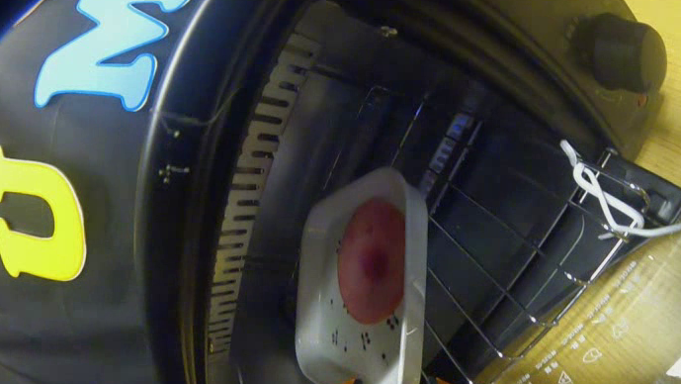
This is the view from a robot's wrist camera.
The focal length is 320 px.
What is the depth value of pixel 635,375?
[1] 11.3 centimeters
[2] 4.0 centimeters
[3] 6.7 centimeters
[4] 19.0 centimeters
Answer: 3
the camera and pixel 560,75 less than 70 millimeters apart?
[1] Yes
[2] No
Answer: 2
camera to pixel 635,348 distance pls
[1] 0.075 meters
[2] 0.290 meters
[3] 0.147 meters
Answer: 1
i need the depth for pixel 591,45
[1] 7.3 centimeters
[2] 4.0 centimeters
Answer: 1
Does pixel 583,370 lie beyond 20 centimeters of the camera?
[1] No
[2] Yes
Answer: 1
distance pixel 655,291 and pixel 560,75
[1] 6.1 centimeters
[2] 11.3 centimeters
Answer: 2
